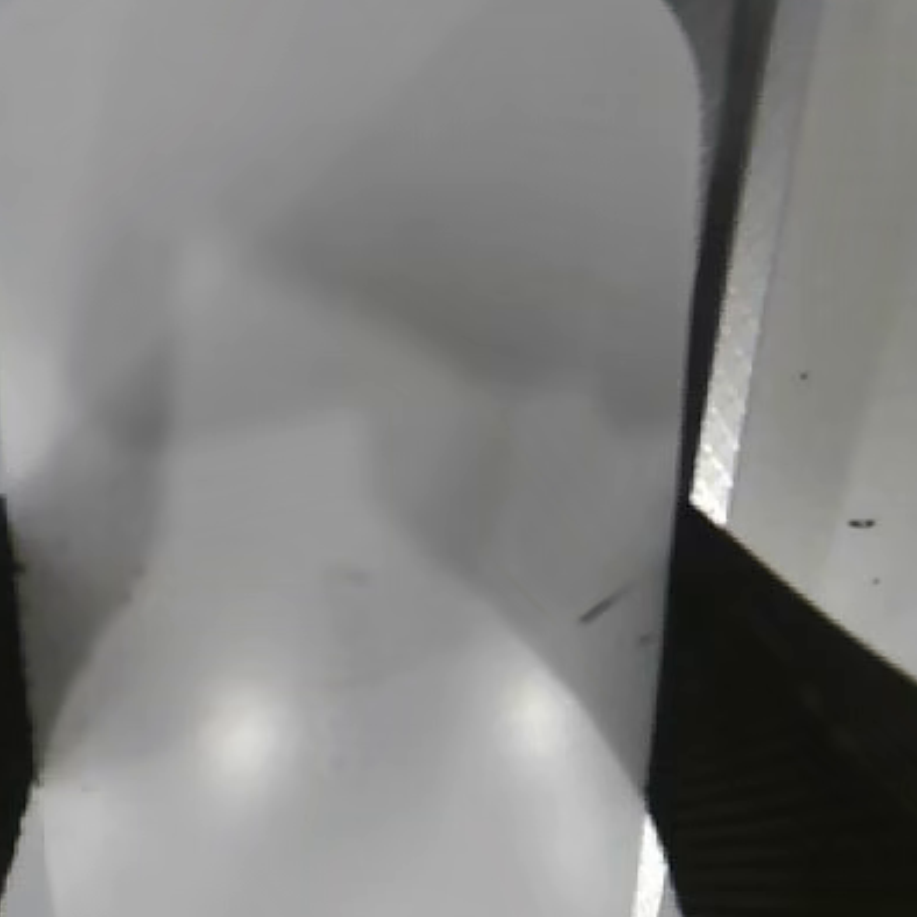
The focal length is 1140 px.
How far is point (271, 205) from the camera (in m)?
0.096
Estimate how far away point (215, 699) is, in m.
0.108
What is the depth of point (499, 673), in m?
0.107
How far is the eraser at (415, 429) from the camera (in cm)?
10.1
